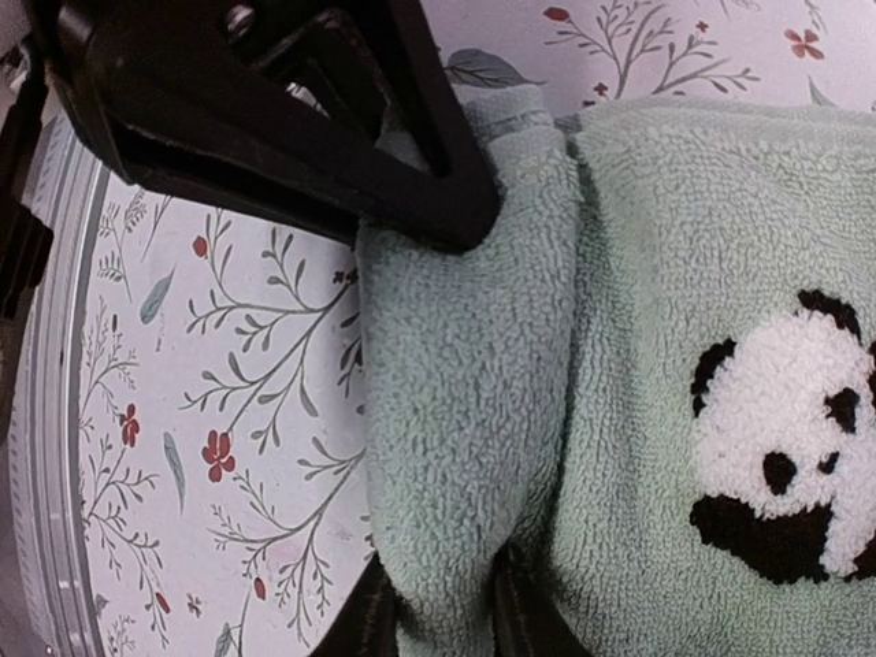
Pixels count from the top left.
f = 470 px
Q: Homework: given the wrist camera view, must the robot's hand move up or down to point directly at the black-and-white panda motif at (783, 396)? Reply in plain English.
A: In the picture, up.
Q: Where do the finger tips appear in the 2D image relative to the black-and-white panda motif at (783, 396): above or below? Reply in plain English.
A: The finger tips appear below the black-and-white panda motif at (783, 396) in the 2D image.
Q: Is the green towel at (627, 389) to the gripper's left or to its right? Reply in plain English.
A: From what I can see, right.
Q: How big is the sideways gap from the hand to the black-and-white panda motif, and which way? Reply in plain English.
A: From here, 0.064 m to the right.
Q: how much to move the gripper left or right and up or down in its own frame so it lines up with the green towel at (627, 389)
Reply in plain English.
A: The gripper should go 0.037 m to the right and 0.037 m up.
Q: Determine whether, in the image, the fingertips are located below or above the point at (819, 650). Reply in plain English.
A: The fingertips appear above the point at (819, 650) in the image.
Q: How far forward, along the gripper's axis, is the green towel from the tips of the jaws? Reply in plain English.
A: Approximately 0.014 m.
